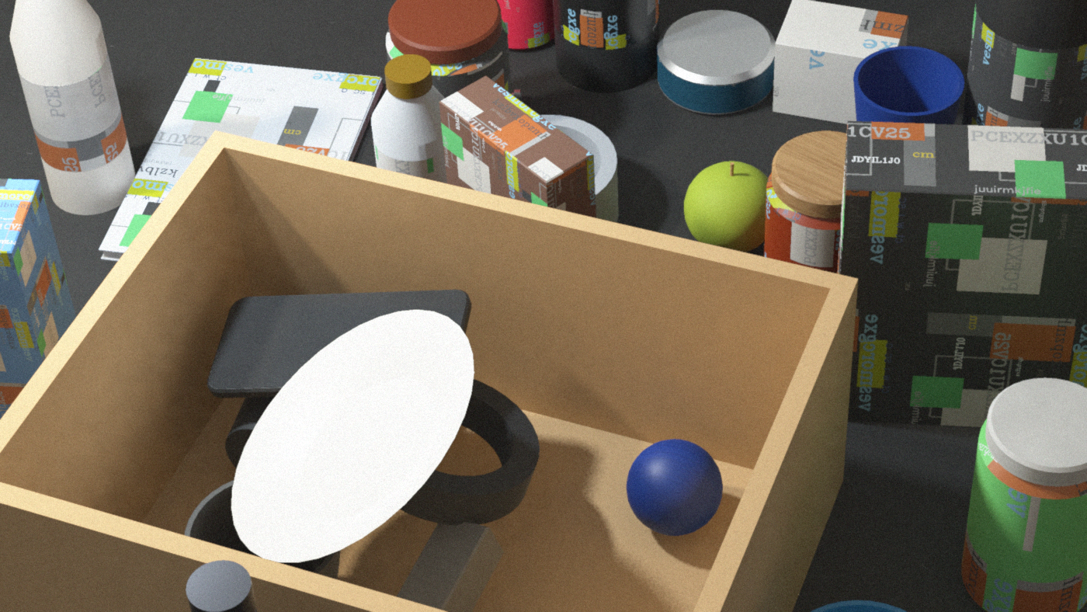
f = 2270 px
From the camera's point of view, which is nearer: the ball at (674, 487) or the box at (828, 57)? Tell me briefly.
The ball is in front.
What's the ball at (674, 487)'s width? Tell me briefly.
About 0.06m, judging by the image.
Distance of the box at (828, 57) relative to the plate at (352, 436)? Tell me briefly.
Just about 0.49m.
